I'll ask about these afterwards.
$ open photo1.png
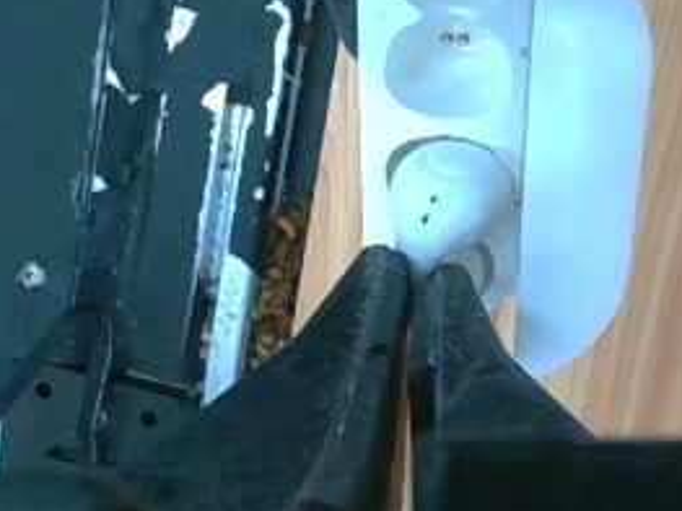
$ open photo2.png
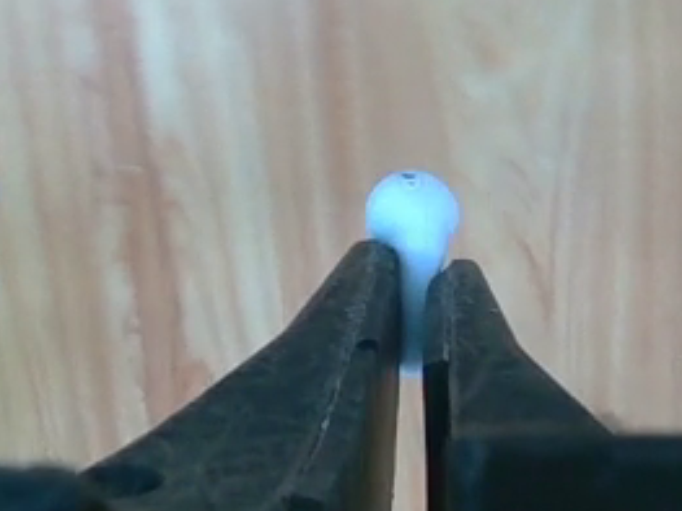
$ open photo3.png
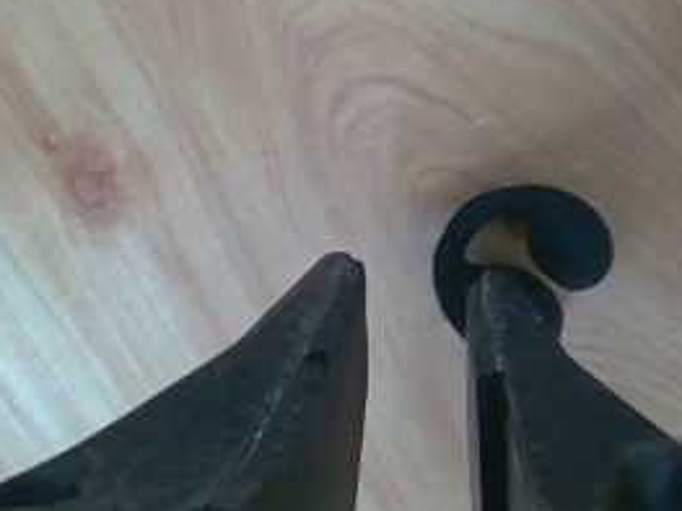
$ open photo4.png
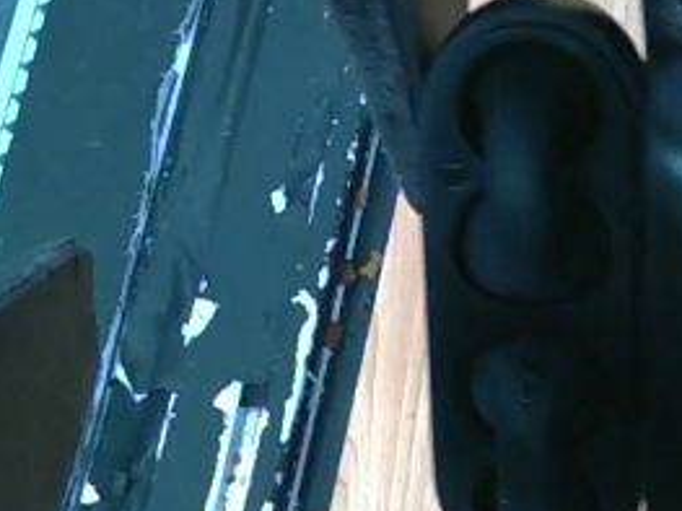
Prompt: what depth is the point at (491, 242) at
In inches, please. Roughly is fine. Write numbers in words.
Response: five inches

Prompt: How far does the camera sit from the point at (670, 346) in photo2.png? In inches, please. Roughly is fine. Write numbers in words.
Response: fourteen inches

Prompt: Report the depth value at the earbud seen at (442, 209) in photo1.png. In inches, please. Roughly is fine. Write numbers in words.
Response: six inches

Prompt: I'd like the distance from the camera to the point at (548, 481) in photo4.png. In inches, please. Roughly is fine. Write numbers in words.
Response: five inches

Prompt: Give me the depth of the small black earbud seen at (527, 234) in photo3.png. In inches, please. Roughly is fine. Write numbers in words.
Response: six inches

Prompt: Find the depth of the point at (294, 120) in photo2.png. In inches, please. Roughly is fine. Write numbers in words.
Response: thirteen inches

